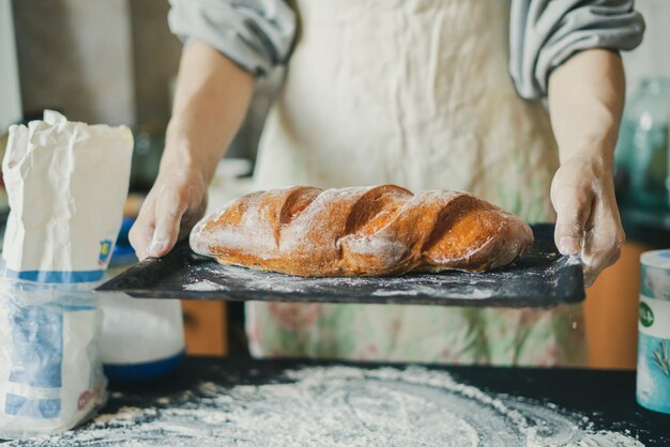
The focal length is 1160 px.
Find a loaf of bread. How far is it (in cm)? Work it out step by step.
Position in the image: (361, 233)
Endpoints: (191, 233), (531, 233)
Span in the image = 531 − 191 = 340 px
True span ≈ 31.0 cm
Depth = focal length × true span ÷ span in the image = 1160 × 31.0 ÷ 340 = 105.8 cm
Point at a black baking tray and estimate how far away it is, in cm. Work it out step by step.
Position in the image: (410, 288)
Endpoints: (97, 288), (581, 279)
Span in the image = √((581 − 97)² + (288 − 279)²) = 484 px
True span ≈ 42.0 cm
Depth = focal length × true span ÷ span in the image = 1160 × 42.0 ÷ 484 = 100.7 cm
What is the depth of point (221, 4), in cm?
133.8
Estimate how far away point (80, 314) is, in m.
1.077
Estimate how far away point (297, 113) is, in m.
1.390
